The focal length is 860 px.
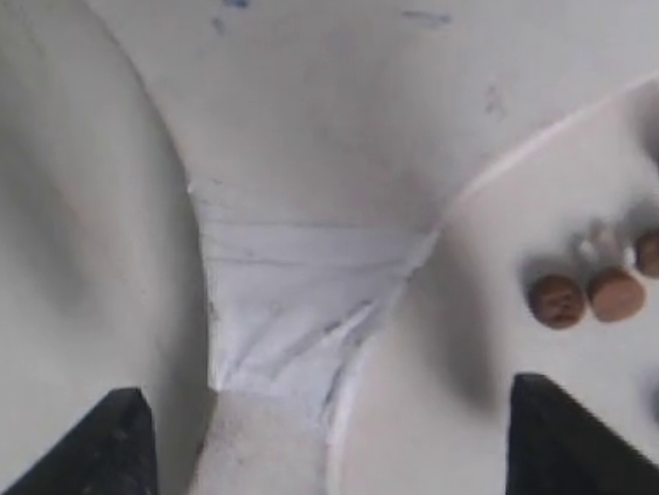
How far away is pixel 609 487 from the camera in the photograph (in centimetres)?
8.9

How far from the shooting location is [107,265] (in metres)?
0.138

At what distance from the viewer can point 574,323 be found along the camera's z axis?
127mm

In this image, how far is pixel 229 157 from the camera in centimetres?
11.9

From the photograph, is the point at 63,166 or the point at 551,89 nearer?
the point at 551,89

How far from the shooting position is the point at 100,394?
14.3cm

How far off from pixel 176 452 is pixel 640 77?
9.2 cm

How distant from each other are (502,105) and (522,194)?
18 millimetres

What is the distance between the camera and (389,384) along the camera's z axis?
0.135 m

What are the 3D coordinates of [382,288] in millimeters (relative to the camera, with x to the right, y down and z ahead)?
(7, 6, 120)

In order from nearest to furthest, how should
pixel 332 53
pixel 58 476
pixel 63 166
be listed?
1. pixel 58 476
2. pixel 332 53
3. pixel 63 166

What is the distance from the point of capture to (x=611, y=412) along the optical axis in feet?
0.430

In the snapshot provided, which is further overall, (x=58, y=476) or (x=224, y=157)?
(x=224, y=157)

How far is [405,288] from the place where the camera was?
122 mm

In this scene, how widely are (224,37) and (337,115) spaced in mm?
19

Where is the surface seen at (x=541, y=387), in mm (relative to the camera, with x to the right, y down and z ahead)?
(27, 18, 113)

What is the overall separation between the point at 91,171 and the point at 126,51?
0.025m
